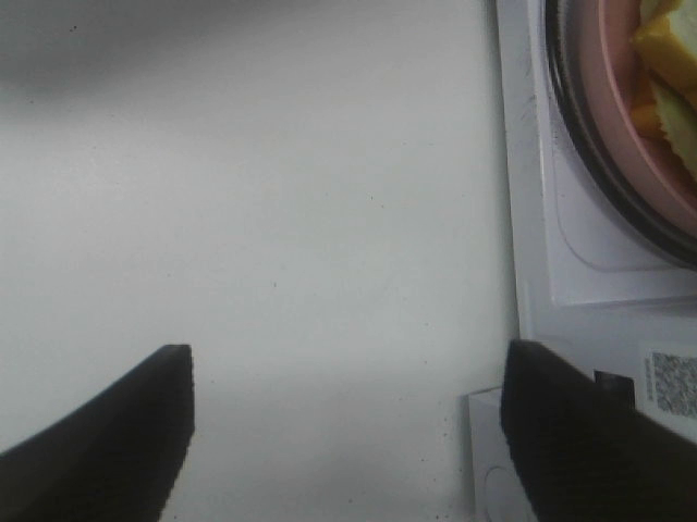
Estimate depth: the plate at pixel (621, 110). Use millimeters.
About 256 millimeters.

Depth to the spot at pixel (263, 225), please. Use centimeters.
28.3 centimeters.

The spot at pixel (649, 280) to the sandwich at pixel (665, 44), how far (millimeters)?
roughly 122 millimeters

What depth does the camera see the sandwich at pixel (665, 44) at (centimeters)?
Roughly 25.0 centimeters.

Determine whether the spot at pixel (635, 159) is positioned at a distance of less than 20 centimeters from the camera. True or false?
false

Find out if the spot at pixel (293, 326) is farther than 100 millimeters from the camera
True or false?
true

